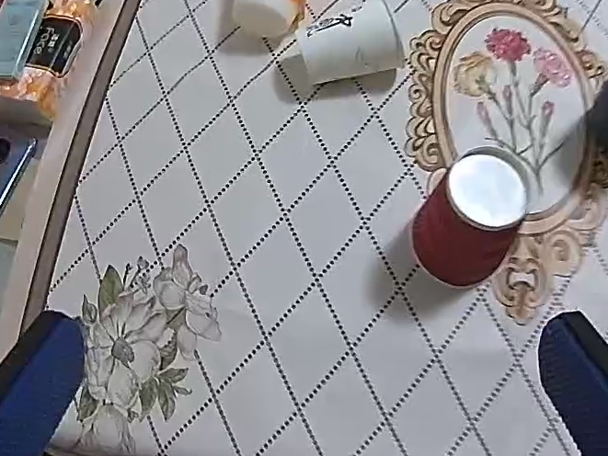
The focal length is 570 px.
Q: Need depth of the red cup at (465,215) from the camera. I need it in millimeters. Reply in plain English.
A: The red cup at (465,215) is at a depth of 369 millimeters.
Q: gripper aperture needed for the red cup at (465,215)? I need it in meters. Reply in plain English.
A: To grasp the red cup at (465,215), the gripper must open about 0.07 meters.
